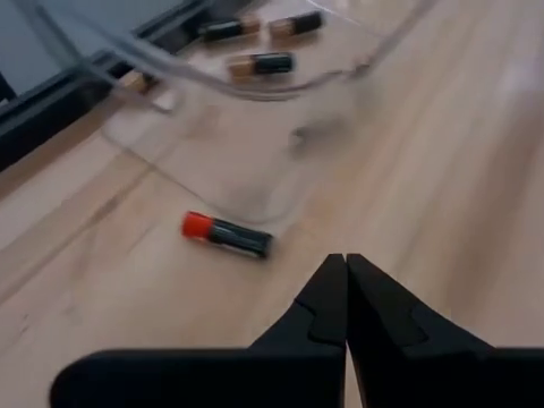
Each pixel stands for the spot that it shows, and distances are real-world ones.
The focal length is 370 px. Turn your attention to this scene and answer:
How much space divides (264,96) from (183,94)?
0.192 ft

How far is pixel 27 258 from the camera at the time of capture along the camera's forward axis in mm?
201

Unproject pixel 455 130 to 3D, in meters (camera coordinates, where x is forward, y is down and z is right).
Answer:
(0.268, -0.056, 0.140)

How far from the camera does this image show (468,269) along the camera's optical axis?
206 mm

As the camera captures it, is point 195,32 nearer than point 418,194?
No

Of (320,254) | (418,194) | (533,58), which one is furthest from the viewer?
(533,58)

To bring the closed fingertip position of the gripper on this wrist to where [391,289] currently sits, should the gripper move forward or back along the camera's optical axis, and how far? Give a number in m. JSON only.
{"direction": "back", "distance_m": 0.031}

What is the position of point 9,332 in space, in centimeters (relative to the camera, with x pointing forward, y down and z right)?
(18.1, 6.0, -12.1)

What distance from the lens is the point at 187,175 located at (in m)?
0.234

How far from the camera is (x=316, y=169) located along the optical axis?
0.791 ft

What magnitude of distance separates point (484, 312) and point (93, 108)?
0.276 metres

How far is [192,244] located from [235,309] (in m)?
0.045

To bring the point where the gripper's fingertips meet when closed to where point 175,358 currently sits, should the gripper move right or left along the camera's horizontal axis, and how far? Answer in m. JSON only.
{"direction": "left", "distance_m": 0.030}

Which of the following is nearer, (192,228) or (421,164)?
(192,228)

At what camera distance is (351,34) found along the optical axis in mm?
327

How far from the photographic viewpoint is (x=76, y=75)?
25.5 centimetres

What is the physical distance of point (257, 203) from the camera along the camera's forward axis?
0.737 ft

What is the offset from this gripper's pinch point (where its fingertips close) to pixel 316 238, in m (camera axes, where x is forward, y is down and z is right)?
(0.106, 0.000, 0.005)

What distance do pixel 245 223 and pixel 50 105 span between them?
0.460ft

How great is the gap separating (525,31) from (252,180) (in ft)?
1.110

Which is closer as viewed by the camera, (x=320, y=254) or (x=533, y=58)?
(x=320, y=254)

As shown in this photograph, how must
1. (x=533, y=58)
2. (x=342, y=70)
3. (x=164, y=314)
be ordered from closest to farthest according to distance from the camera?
1. (x=164, y=314)
2. (x=342, y=70)
3. (x=533, y=58)

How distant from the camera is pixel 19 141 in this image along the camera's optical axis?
0.230 meters

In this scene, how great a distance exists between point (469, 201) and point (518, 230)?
0.035m

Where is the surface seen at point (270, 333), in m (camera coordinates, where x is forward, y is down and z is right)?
(0.061, 0.022, 0.000)

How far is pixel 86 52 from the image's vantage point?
0.879ft

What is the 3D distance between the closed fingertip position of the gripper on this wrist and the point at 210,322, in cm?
10.1
